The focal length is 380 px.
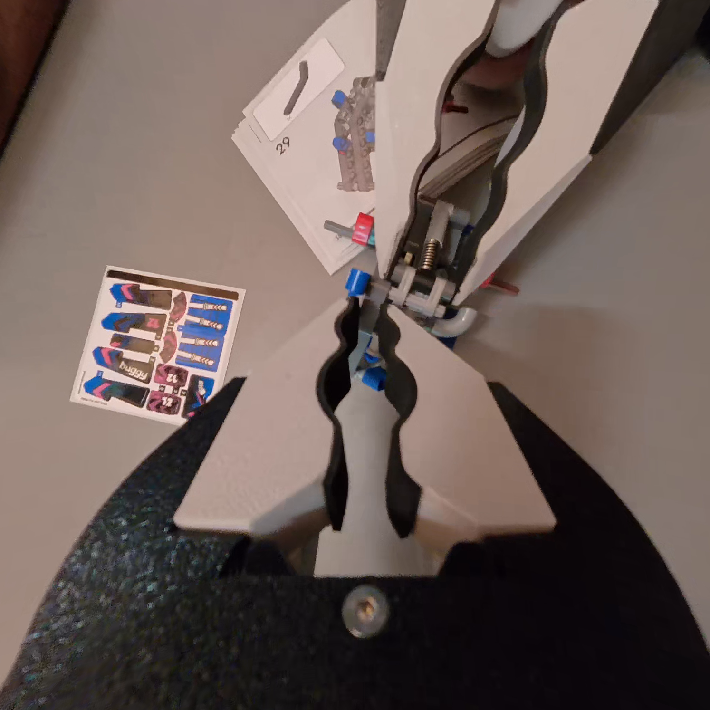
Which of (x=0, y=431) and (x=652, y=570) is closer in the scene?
(x=652, y=570)

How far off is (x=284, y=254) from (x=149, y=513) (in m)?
0.17

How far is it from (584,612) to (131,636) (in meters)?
0.06

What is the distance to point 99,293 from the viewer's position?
8.82 inches

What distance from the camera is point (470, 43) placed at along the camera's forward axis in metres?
0.11

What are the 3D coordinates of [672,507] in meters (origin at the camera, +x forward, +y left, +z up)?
(0.173, -0.148, -0.070)

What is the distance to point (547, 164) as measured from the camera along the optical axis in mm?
119

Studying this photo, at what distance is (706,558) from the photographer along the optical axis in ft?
0.56

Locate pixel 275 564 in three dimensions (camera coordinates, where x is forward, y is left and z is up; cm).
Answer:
(5.9, 1.2, -3.1)

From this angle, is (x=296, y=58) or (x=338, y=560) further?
(x=296, y=58)

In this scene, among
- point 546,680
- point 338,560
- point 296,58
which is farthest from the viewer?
point 296,58

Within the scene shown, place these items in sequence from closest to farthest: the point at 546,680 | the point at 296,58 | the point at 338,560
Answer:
the point at 546,680 < the point at 338,560 < the point at 296,58

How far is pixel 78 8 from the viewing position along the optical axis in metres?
0.24

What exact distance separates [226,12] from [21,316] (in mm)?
219

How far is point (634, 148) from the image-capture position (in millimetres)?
191

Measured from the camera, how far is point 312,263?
0.21 m

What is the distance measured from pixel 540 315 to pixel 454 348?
0.05 m

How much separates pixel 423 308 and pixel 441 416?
2.62 inches

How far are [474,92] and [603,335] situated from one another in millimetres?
147

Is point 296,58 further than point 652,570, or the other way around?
point 296,58

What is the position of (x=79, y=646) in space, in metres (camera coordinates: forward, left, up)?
(0.052, 0.036, -0.038)

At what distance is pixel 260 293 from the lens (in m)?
0.21

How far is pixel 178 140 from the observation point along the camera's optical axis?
0.23 metres
